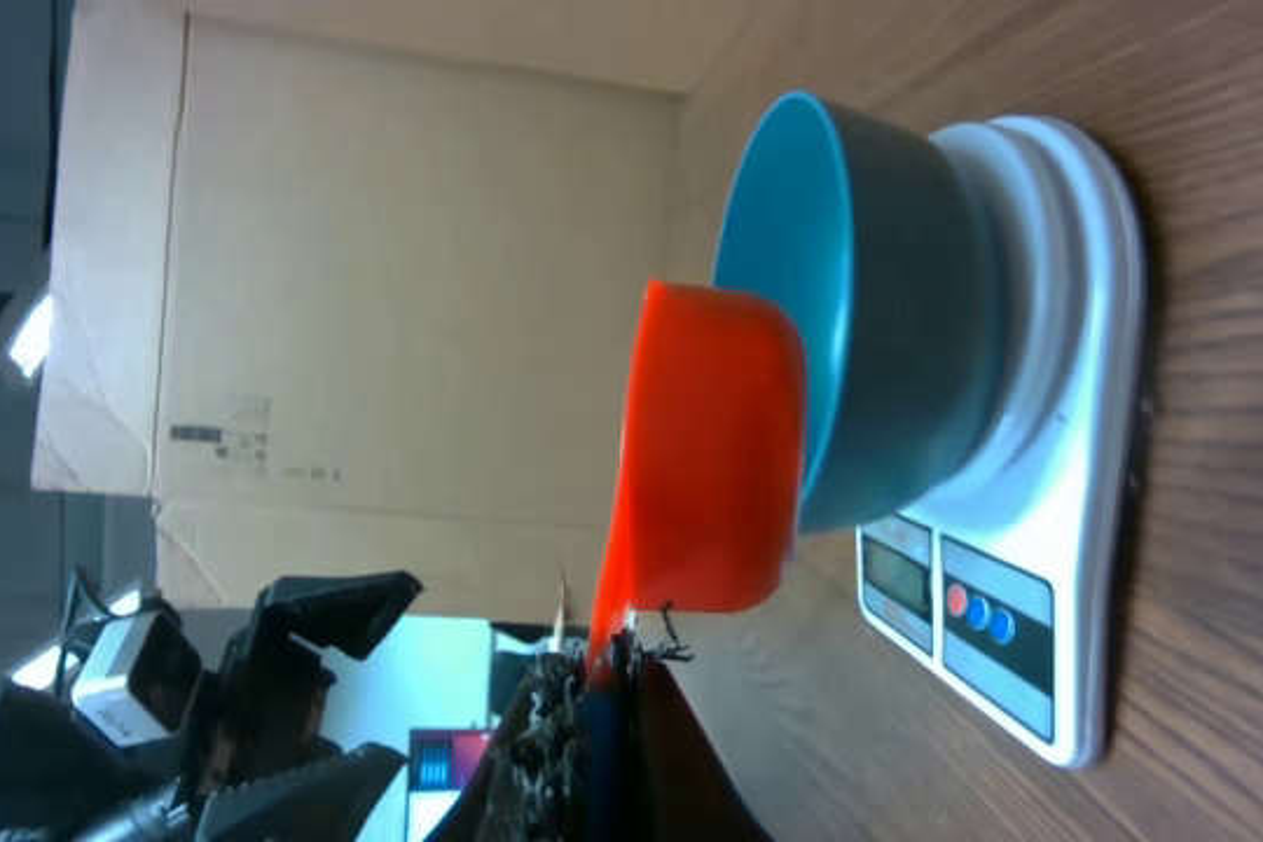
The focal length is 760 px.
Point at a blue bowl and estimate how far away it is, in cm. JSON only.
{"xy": [850, 242], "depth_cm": 21.1}
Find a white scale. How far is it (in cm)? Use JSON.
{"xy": [999, 546], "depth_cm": 26.6}
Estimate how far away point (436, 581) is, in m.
1.16
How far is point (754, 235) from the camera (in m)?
0.35
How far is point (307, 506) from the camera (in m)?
1.13
